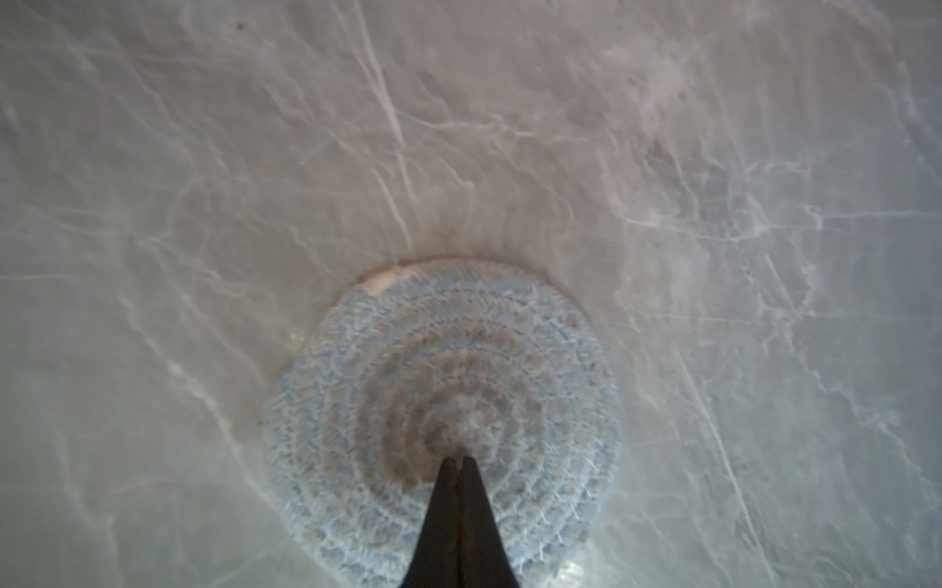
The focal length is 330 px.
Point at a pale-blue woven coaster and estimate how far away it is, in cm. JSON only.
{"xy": [443, 397], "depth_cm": 10.3}
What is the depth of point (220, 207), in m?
0.095
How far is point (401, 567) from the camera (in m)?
0.108
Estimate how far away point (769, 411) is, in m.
0.112
